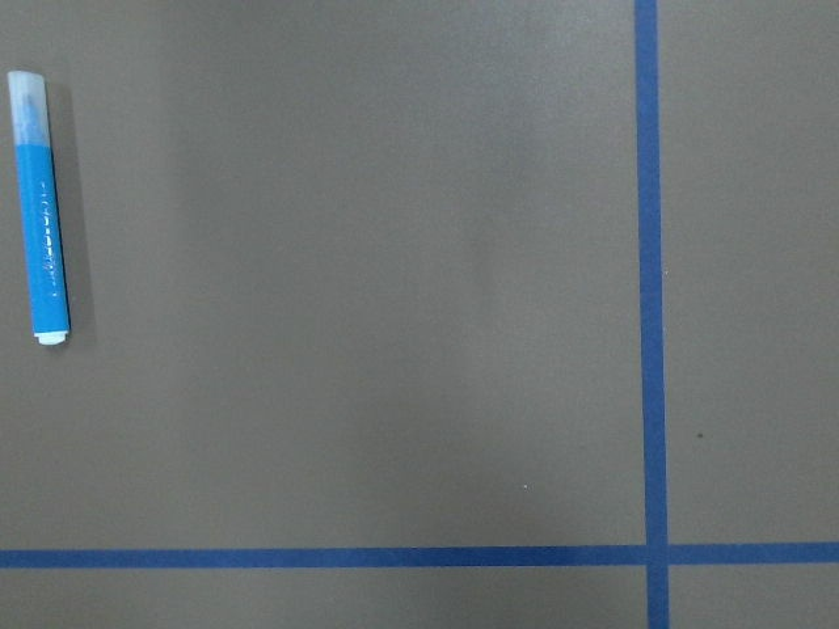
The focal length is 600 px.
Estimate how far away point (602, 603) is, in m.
0.293
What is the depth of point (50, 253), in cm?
30.0
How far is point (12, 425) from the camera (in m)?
0.316
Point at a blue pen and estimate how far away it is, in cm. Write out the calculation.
Location: (39, 211)
Edges: (25, 71), (53, 345)
Size in the image = sqrt((53 - 25)^2 + (345 - 71)^2) = 275 px
Physical size: about 13.5 cm
Depth = focal length * physical size / size in the image = 600 * 13.5 / 275 = 29.5 cm
